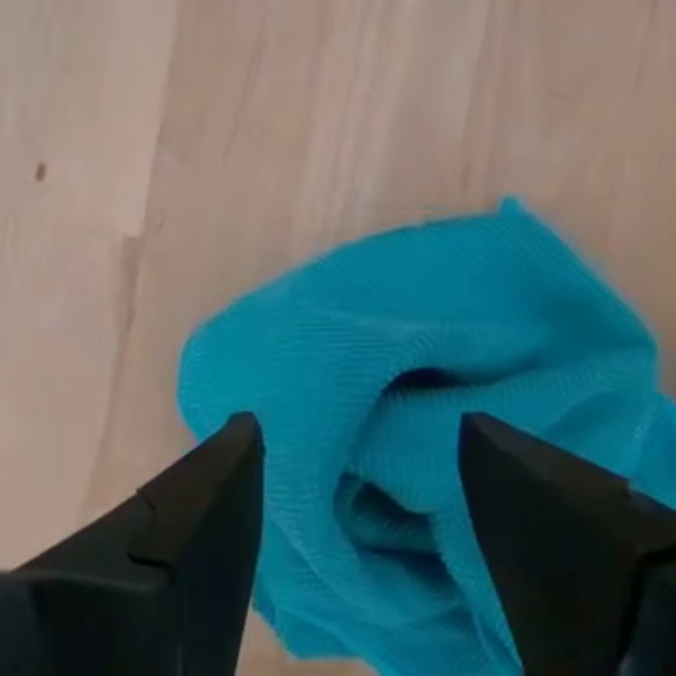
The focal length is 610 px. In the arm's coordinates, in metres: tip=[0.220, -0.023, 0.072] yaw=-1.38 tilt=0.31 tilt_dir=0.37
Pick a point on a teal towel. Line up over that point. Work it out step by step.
Teal towel: at (449, 318)
Going straight down, the gripper lands at: (354, 422)
Error right in the image ~ 0.025 m
Error up in the image ~ 0.024 m
Image right, in the arm's axes = (cos(yaw), sin(yaw)) = (cos(-1.38), sin(-1.38)) = (0.190, -0.982)
Image up, in the arm's axes = (-sin(yaw), cos(yaw)) = (0.982, 0.190)
Move = error right * image right + error up * image up = 0.025 * (0.190, -0.982) + 0.024 * (0.982, 0.190) = (0.028, -0.020) m
Target = tip + move = (0.220, -0.023) + (0.028, -0.020) = (0.248, -0.043) m
Distance to move = sqrt(0.028**2 + (-0.020)**2) = 0.034 m
Lined up already (within 0.02 m)? 0.034 >= 0.02, so no
